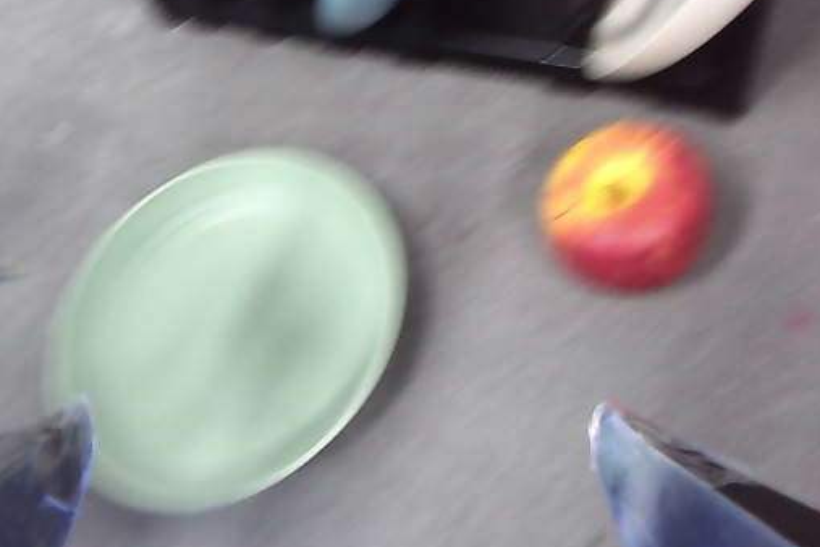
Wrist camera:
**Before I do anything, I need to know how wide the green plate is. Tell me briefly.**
Approximately 8.0 in.

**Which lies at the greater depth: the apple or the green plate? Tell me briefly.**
That's the green plate.

